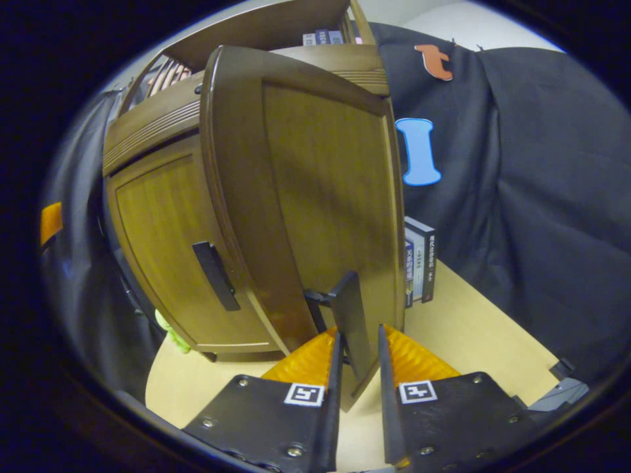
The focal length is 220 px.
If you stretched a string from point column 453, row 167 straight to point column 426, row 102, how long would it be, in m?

roughly 0.340 m

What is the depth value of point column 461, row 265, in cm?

Point column 461, row 265 sits about 86.0 cm away.

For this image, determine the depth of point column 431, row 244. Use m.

It's roughly 0.510 m from the lens.

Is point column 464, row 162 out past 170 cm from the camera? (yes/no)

No

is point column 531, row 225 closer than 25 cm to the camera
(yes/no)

No

